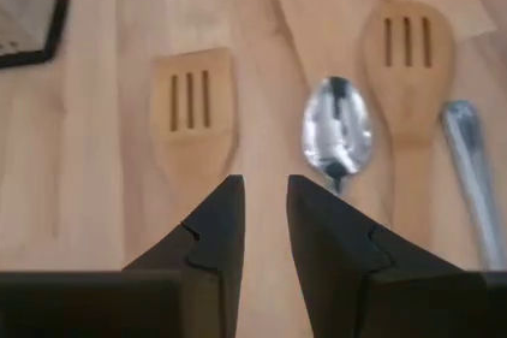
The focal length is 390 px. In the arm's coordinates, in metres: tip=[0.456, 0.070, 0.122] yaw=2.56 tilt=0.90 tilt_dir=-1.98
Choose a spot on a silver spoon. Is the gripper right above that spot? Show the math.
Silver spoon: at (336, 138)
Where the gripper would land: (300, 267)
Offset right in the image ≈ 0.028 m
Offset up in the image ≈ 0.069 m
Image right, in the arm's axes = (cos(yaw), sin(yaw)) = (cos(2.56), sin(2.56)) = (-0.836, 0.549)
Image up, in the arm's axes = (-sin(yaw), cos(yaw)) = (-0.549, -0.836)
Move = offset right · image right + offset up · image up = 0.028 · (-0.836, 0.549) + 0.069 · (-0.549, -0.836) = (-0.061, -0.042) m
Target = tip + move = (0.456, 0.070) + (-0.061, -0.042) = (0.395, 0.028) m
Distance to move = √((-0.061)² + (-0.042)²) = 0.074 m
Lined up (within 0.02 m)? 0.074 ≥ 0.02, so no
